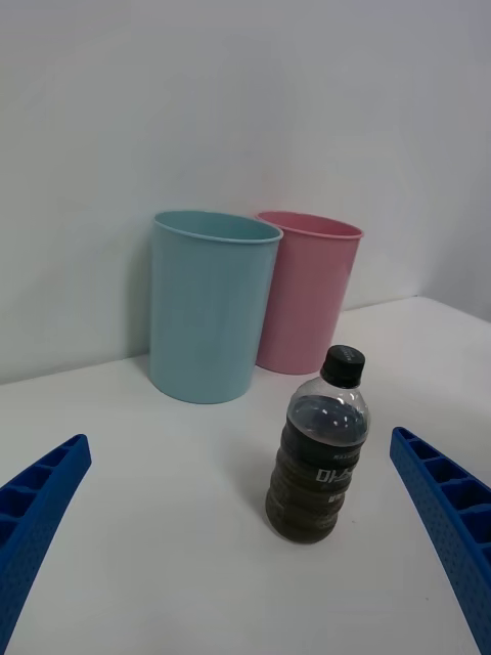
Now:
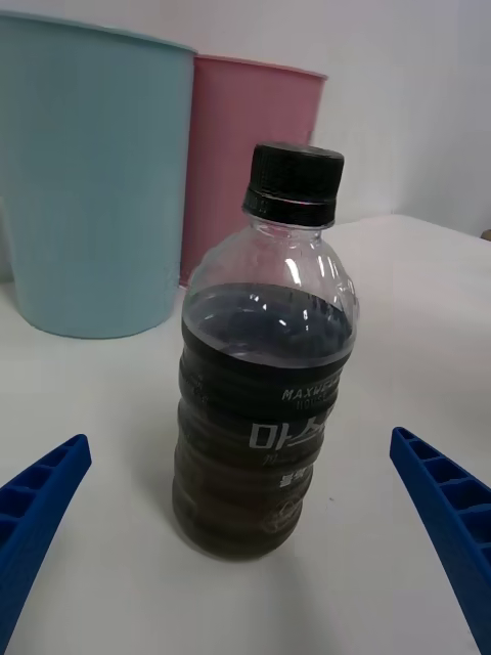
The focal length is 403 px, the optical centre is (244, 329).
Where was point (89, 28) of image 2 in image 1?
[231, 243]
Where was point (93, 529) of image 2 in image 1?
[223, 520]
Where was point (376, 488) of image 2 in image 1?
[382, 514]
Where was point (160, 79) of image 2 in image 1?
[262, 258]
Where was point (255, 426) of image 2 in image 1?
[320, 470]
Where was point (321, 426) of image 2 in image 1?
[350, 473]
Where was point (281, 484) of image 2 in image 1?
[329, 501]
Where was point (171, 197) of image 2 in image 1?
[258, 316]
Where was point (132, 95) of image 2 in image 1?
[247, 269]
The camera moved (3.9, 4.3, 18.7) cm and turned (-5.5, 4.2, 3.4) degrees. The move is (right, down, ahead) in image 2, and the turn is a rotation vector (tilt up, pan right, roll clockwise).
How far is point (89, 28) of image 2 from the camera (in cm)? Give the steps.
Match in image 1: (231, 243)
Lens distortion: small
Corrected for the turn = (231, 243) rotated by (5.5, -4.2, -3.4) degrees = (194, 203)
Shift in y = 203 - 28 = 175 px
Pixels from centre = 203 - 329 = -126 px
Depth = (focal length * move down - pixels from centre * move ahead) / shift = (403 * 4.3 - (-126) * 18.7) / 175 = (1732.9 - (-2356.2)) / 175 = 4089.1 / 175 = 23.4 cm
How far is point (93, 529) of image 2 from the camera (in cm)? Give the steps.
Match in image 1: (223, 520)
Lens distortion: small
Corrected for the turn = (223, 520) rotated by (5.5, -4.2, -3.4) degrees = (205, 477)
Shift in x = 205 - 93 = 112 px
Pixels from centre = 205 - 244 = -39 px
Depth = (focal length * move right - pixels from centre * move ahead) / shift = (403 * 3.9 - (-39) * 18.7) / 112 = (1571.7 - (-729.3)) / 112 = 2301 / 112 = 20.5 cm
